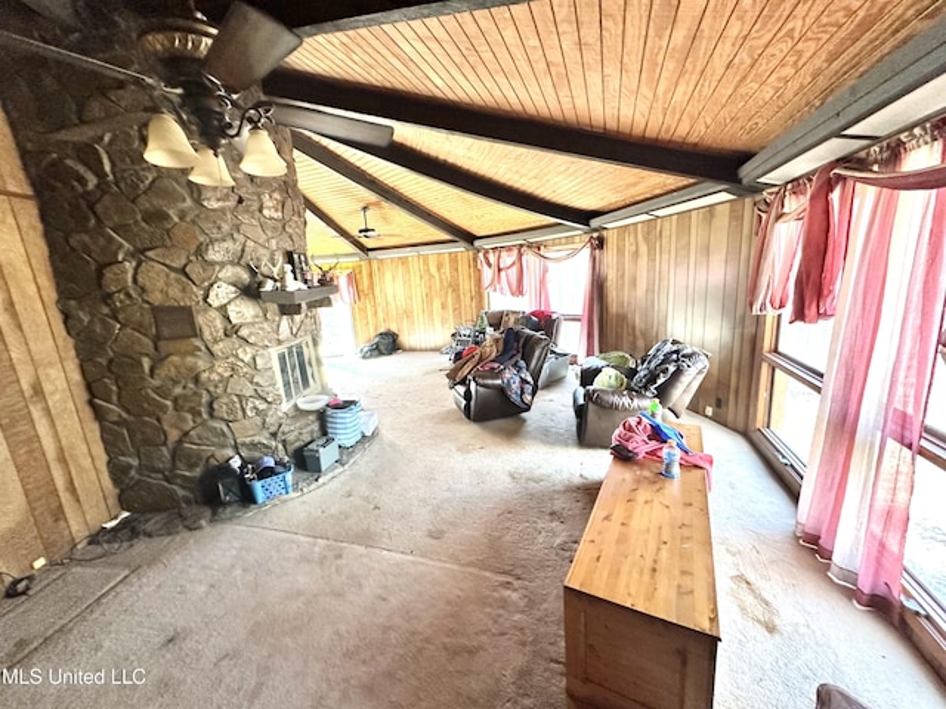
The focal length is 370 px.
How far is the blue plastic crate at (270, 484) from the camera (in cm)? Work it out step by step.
Endpoints: (250, 493), (293, 481)
Physical size ≈ 33.2 cm
Apparent size = √((293 − 250)² + (493 − 481)²) = 45 px
Distance = focal length × physical size / apparent size = 370 × 33.2 / 45 = 273.0 cm
